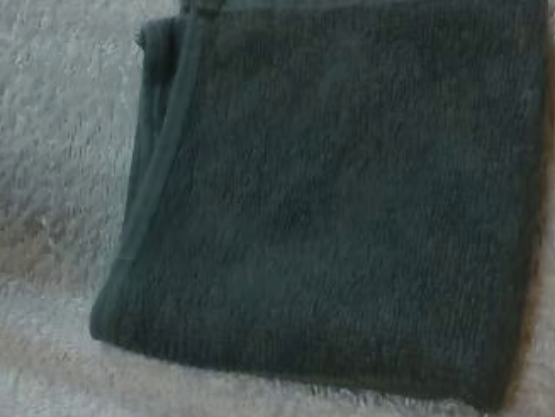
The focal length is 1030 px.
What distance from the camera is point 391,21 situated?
370mm

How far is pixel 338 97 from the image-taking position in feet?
1.214

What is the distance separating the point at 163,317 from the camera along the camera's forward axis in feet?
1.190

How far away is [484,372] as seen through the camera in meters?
0.336

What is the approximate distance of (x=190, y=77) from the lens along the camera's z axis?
1.264 feet

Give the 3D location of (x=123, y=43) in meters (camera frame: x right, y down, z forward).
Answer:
(-0.058, -0.062, 0.393)

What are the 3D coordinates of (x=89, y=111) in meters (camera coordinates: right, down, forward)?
(-0.070, -0.036, 0.392)

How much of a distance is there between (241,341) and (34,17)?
0.498ft

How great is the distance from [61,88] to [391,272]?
145 millimetres

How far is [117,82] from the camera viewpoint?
0.391m

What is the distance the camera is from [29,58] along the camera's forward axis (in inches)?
15.85

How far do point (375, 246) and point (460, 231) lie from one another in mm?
29

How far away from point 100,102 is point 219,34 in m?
0.051

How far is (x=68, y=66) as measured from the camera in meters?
0.397

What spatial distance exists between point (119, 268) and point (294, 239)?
0.214 ft

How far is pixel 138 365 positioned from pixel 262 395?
0.161 ft

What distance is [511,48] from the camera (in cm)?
35.6

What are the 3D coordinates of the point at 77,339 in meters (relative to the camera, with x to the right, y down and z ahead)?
(-0.075, 0.050, 0.390)
